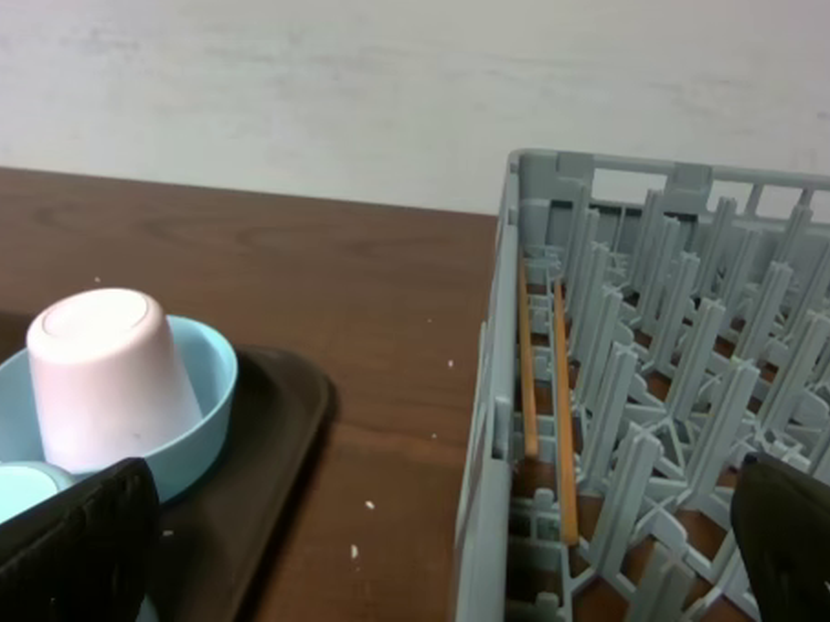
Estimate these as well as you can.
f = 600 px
Q1. Suppose the picture is rotated 270 degrees counterclockwise. Is the white cup then in the bottom or top half?
A: bottom
B: top
A1. B: top

Q2. Moving sideways, through which edge could the white cup leave the frame only after the longer trip: left or right?
A: left
B: right
A2. B: right

Q3. If you cut the picture in two and binned the half with the part of the small pale-blue bowl near 0,414, which half, left or right, did you bin?
A: left
B: right
A3. A: left

